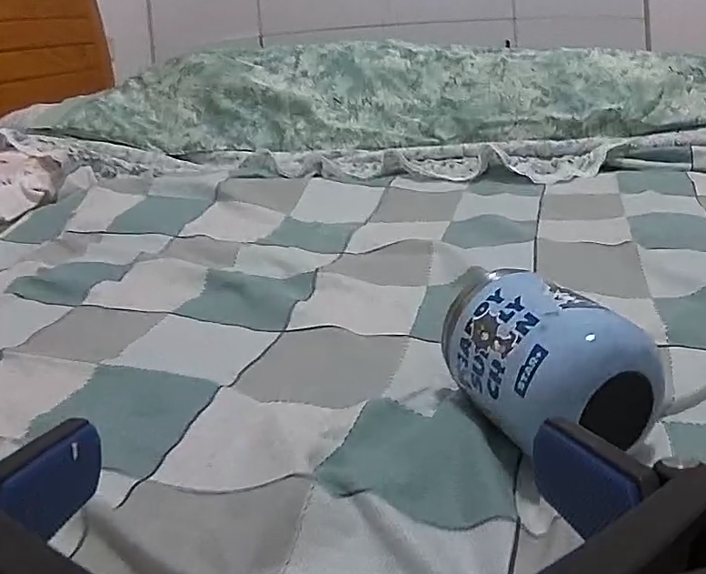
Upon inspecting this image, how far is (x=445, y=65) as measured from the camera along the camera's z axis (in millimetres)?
1148

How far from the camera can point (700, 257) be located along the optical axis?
56.5cm

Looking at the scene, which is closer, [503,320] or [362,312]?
[503,320]

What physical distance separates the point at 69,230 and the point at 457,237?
473 millimetres

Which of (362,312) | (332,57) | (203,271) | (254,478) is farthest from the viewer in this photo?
(332,57)

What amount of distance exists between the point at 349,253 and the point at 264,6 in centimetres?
177.1

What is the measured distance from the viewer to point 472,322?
0.358m

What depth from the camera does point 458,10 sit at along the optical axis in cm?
202.2

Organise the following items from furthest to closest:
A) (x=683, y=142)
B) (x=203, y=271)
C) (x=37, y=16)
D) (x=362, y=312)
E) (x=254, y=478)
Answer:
(x=37, y=16) → (x=683, y=142) → (x=203, y=271) → (x=362, y=312) → (x=254, y=478)

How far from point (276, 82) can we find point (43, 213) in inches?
18.81

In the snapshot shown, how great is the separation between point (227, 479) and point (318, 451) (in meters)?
0.048

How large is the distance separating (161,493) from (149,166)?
817 mm

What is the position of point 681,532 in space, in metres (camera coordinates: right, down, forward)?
(0.043, 0.033, 0.078)

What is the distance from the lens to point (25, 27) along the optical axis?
1.538 metres

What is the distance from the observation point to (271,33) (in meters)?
2.191

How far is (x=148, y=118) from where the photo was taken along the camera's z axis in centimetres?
116.7

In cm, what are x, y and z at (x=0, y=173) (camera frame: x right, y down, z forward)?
(-53.8, -17.0, 93.3)

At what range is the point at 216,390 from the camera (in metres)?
0.419

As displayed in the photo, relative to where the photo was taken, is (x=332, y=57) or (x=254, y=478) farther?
(x=332, y=57)

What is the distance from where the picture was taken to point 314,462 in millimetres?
330

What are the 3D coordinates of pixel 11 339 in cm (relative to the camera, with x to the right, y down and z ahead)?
(-28.0, 4.6, 51.1)

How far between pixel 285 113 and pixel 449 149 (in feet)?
0.994
